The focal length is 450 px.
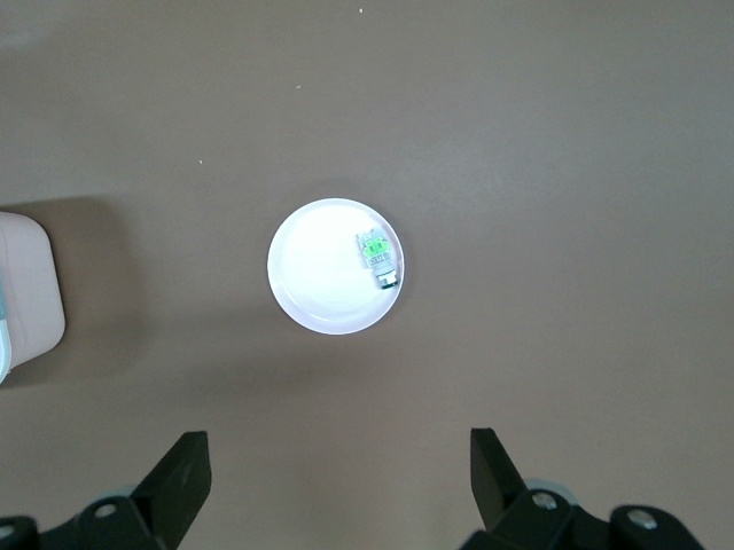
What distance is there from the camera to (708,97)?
584 millimetres

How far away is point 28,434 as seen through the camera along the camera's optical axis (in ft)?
2.132

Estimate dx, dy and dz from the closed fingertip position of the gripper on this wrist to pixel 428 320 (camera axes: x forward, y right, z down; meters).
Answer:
(0.458, 0.092, 0.001)

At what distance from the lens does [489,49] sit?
0.583 meters

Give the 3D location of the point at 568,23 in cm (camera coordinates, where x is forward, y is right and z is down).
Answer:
(57.8, 26.1, -33.4)

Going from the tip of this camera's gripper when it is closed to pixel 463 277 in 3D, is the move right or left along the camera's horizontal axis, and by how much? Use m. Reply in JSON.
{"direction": "right", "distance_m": 0.141}

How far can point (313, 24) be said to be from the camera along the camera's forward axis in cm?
58.4

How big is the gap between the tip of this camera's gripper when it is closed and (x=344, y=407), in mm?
491

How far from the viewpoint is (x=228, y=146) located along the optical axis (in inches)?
23.70

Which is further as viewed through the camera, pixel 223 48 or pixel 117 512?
pixel 223 48

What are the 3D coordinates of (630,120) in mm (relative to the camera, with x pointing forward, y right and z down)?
(589, 349, -209)

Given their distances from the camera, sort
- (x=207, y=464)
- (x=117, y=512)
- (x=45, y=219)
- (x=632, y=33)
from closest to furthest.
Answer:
(x=117, y=512) → (x=207, y=464) → (x=632, y=33) → (x=45, y=219)

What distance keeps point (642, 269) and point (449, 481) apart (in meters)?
0.407

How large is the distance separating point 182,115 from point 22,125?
0.224 meters

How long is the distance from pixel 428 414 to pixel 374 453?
0.320 feet

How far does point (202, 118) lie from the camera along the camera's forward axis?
23.58 inches

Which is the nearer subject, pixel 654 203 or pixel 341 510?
pixel 654 203

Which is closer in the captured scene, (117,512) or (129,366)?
(117,512)

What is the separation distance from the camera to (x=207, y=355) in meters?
0.633

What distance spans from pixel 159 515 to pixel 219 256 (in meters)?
0.534

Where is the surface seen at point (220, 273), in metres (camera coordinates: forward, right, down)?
(0.620, -0.209, -0.005)

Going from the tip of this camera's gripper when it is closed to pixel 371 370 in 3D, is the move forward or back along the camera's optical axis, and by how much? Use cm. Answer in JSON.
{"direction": "forward", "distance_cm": 46.7}

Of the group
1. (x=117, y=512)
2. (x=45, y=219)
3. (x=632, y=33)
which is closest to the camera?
(x=117, y=512)

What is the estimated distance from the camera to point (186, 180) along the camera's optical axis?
0.608 m

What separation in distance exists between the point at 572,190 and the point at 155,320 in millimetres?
609

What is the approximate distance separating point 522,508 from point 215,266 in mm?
579

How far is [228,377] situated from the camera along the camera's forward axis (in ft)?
2.085
